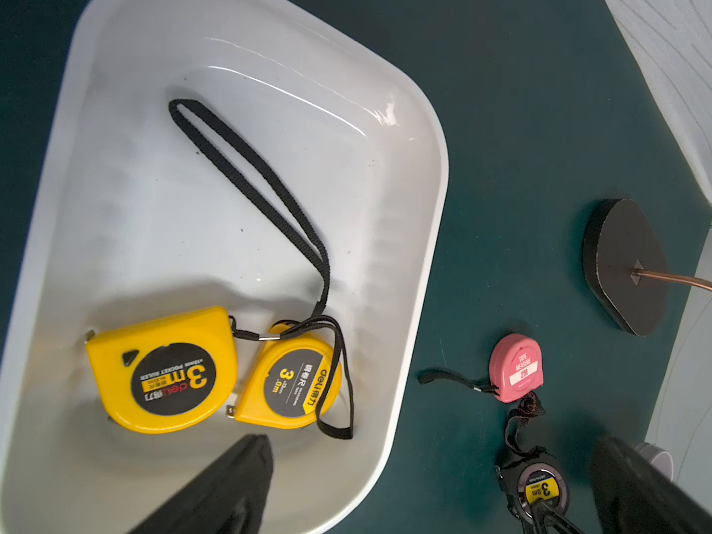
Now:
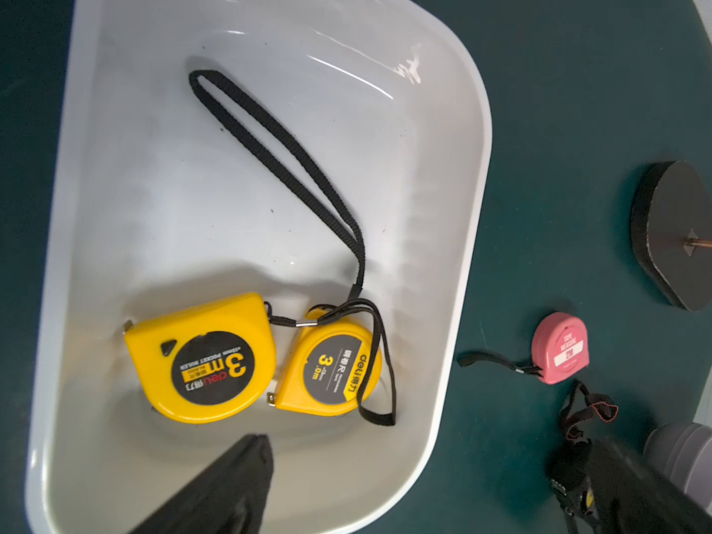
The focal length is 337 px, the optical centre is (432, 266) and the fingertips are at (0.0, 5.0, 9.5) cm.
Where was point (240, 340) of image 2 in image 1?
[202, 352]
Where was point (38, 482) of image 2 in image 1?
out of view
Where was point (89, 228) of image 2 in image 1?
[63, 241]
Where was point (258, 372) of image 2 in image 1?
[218, 384]
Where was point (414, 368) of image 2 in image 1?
[373, 384]
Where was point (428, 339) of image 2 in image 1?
[387, 356]
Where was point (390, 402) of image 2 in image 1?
[348, 416]
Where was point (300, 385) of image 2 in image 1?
[260, 398]
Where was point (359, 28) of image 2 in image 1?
[333, 73]
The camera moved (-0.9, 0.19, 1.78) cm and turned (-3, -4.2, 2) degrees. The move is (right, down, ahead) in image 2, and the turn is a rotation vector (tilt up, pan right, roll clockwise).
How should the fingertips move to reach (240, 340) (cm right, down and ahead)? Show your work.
In image 1: (202, 352)
Lens distortion: small
Without the rotation = (202, 352) rotated by (3, 4.2, -2) degrees = (242, 337)
Parallax in y = 337 - 340 = -3 px, too small to triangulate
Depth ≈ 16.8 cm
Right of the camera ≈ -9.6 cm
Down from the camera ≈ 3.4 cm
Offset = (right, down, depth) - fingertips = (-9.6, 3.4, 16.8) - (0.0, 5.0, 9.5) = (-9.6, -1.6, 7.3) cm
Is that point where the fingertips would close? no
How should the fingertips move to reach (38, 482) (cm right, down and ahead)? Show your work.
In image 1: out of view, so can't triangulate
Depth ≈ 11.4 cm
Right of the camera ≈ -13.4 cm
Down from the camera ≈ 6.9 cm
Offset = (right, down, depth) - fingertips = (-13.4, 6.9, 11.4) - (0.0, 5.0, 9.5) = (-13.4, 1.9, 1.9) cm
Is that point where the fingertips would close? no
